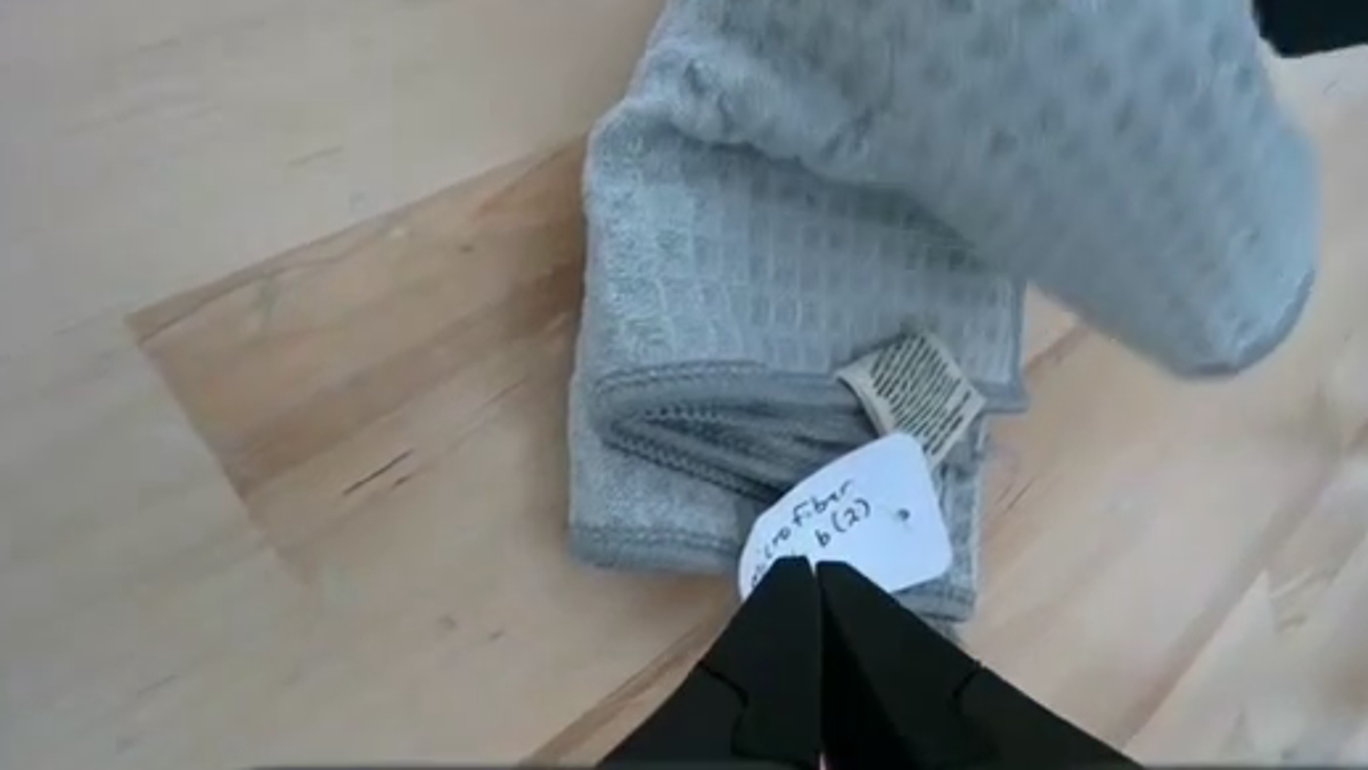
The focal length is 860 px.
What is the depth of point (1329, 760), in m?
0.393
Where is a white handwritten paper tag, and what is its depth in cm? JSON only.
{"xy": [855, 517], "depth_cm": 15.5}
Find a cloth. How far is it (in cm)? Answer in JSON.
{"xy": [898, 144], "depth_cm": 13.1}
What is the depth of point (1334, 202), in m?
0.340
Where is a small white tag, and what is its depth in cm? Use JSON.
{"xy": [916, 392], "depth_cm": 16.6}
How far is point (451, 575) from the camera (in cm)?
14.3
